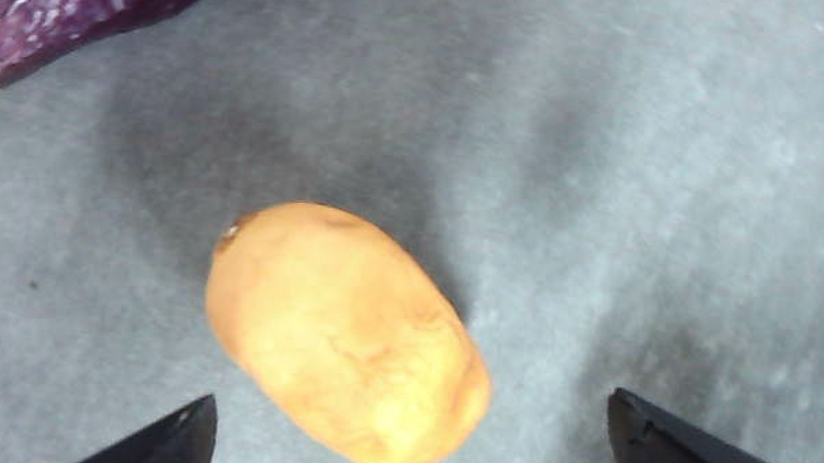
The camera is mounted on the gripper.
How far to go forward till I'm level with the eggplant?
I'd say 2.0 inches.
Compute the up-down displacement of the eggplant from the gripper's pointing axis in the end effector's frame.
3.3 inches up.
Check whether the eggplant lies right of the TCP. Return a boolean.
false
In this picture, the potato is left of the gripper or right?
Pretty sure it's left.
Along the approach axis only, how far from the fingertips to the potato?
The potato is 1.1 inches ahead.
